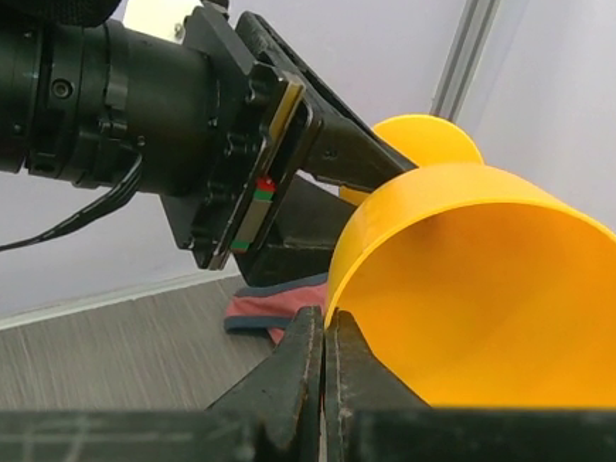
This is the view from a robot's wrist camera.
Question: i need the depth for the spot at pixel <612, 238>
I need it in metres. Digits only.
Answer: 0.128

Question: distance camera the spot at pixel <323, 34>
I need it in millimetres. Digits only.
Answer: 642

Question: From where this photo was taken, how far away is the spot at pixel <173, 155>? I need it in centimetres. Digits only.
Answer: 19.1

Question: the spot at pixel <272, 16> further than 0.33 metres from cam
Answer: yes

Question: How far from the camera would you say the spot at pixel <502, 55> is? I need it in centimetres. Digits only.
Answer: 70.8

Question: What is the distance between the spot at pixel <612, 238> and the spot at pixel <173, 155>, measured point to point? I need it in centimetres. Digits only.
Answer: 13.6

